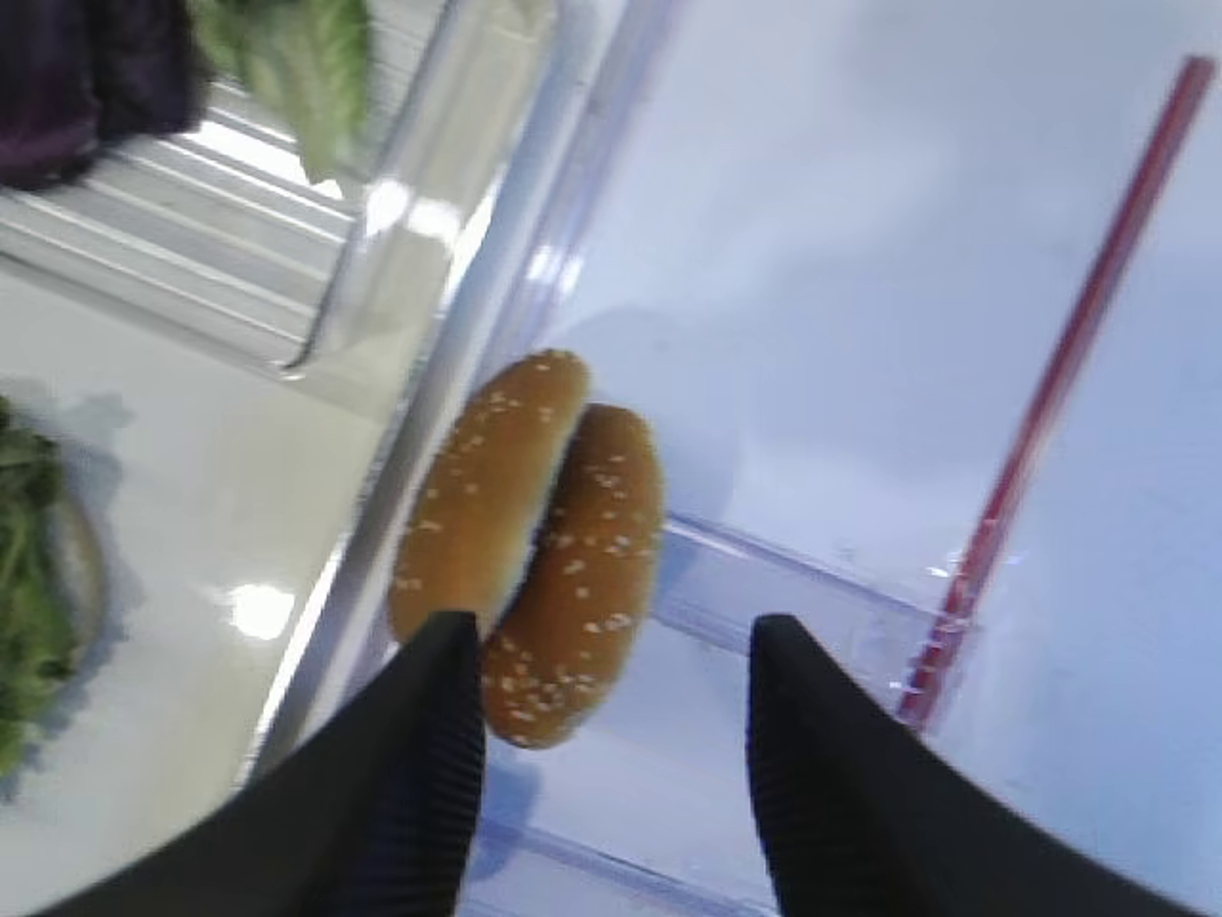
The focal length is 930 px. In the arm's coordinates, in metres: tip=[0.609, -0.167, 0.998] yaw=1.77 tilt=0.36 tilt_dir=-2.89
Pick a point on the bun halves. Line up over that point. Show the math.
Bun halves: pixel (535, 570)
Going straight down, the gripper lands at: (619, 562)
Error right in the picture ~ -0.020 m
Error up in the picture ~ -0.003 m
Picture right, in the arm's axes = (cos(yaw), sin(yaw)) = (cos(1.77), sin(1.77)) = (-0.198, 0.980)
Picture up, in the arm's axes = (-sin(yaw), cos(yaw)) = (-0.980, -0.198)
Move = error right * picture right + error up * picture up = -0.020 * (-0.198, 0.980) + (-0.003) * (-0.980, -0.198) = (0.007, -0.019) m
Target = tip + move = (0.609, -0.167) + (0.007, -0.019) = (0.616, -0.186) m
Length of the move = sqrt(0.007**2 + (-0.019)**2) = 0.02025 m
Lined up to begin with (within 0.02 m)? 0.02025 >= 0.02, so no
